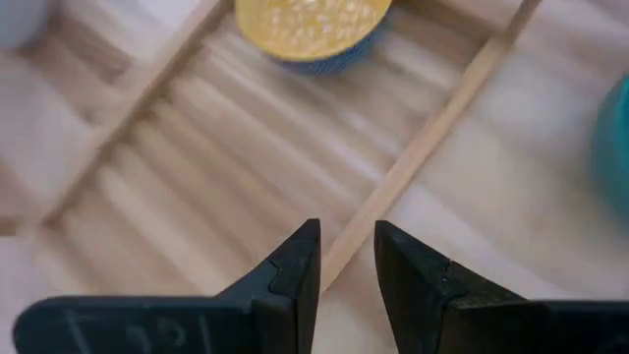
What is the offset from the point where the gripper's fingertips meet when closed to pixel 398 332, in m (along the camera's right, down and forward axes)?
(0.010, 0.020, -0.029)

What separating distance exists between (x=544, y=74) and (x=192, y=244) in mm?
331

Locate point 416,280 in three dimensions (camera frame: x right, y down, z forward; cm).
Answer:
(2.1, 2.2, 6.9)

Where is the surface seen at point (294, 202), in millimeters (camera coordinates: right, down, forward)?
(-21, 19, 274)

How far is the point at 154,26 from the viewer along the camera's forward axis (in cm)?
33.6

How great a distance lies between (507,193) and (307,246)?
0.223m

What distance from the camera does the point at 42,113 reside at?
1.135 ft

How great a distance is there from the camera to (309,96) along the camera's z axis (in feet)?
0.940

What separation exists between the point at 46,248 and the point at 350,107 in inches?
12.02

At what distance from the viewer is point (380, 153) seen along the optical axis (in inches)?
10.50

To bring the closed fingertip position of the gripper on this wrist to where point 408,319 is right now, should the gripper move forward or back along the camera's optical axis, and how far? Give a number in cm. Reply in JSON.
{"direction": "back", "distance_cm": 3.3}

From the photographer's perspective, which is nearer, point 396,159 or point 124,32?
point 396,159

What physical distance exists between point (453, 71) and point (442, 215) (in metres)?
0.121

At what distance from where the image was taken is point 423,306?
6.6 centimetres

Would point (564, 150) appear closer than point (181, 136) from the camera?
Yes

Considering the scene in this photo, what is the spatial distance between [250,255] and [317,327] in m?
0.081

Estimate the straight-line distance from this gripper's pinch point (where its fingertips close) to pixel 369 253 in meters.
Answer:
0.155

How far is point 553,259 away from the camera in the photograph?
9.23 inches

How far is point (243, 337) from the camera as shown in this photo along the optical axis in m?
0.036

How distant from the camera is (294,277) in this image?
66 millimetres

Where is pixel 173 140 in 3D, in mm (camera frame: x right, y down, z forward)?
(-140, -38, 306)

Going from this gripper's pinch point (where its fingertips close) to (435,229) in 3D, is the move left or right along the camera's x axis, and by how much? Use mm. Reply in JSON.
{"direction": "right", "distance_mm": 82}

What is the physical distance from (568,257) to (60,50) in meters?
0.532

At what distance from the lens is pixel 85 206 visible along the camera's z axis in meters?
0.312

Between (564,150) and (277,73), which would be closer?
(564,150)
